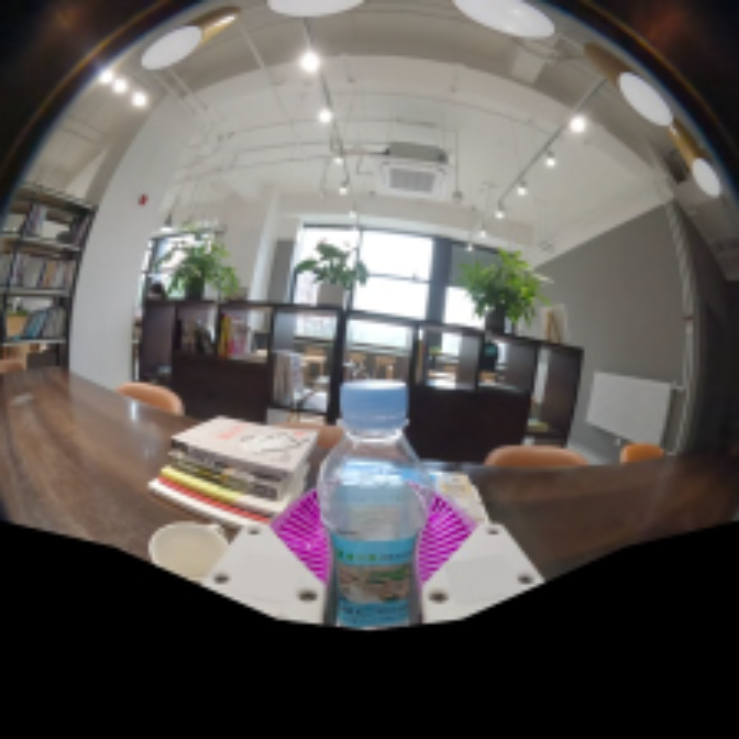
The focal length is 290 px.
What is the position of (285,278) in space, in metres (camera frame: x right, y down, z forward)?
(-1.911, -2.021, 6.089)

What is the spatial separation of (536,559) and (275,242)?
693.1 centimetres

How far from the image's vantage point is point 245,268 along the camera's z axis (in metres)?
5.348

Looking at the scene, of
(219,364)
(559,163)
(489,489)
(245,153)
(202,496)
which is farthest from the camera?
(245,153)

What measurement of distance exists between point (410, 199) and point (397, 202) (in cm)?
29.6

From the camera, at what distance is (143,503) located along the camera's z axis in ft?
0.976

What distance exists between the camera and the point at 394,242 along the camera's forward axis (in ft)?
19.672

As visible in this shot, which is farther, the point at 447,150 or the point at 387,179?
the point at 447,150

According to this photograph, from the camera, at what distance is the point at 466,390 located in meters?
1.473

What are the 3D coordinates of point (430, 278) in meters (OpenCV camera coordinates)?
(1.304, -1.950, 5.971)

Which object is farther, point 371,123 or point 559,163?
point 371,123

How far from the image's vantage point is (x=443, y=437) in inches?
59.01

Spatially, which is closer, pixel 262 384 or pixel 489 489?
pixel 489 489

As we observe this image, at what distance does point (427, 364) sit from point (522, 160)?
4.007m

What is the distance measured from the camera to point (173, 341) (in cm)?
154.0

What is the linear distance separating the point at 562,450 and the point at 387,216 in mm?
5756

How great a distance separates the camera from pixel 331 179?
4.821m

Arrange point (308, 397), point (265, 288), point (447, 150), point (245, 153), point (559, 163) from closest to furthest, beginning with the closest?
point (308, 397), point (559, 163), point (447, 150), point (245, 153), point (265, 288)

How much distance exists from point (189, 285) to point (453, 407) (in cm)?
179.7

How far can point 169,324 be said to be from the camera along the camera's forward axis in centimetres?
192.5

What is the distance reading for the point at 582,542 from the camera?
31.0cm

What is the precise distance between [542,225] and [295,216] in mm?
5341

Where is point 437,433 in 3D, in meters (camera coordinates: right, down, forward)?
(0.358, 0.349, 1.495)
